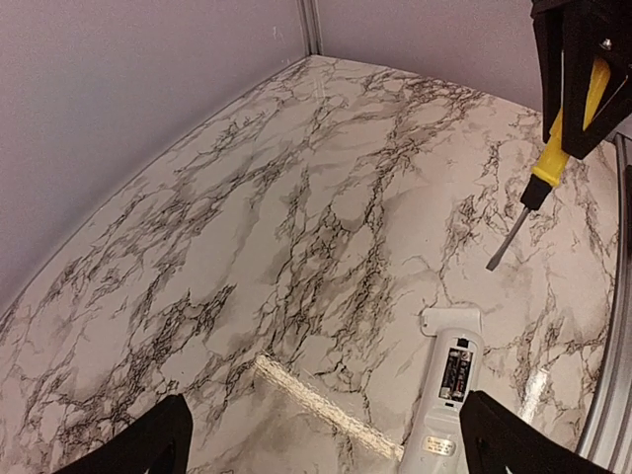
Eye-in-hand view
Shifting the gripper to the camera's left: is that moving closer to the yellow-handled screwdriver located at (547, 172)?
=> no
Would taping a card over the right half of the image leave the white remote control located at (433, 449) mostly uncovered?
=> no
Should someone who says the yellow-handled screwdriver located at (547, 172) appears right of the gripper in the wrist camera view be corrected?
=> no
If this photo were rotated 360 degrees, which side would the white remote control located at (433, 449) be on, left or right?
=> right
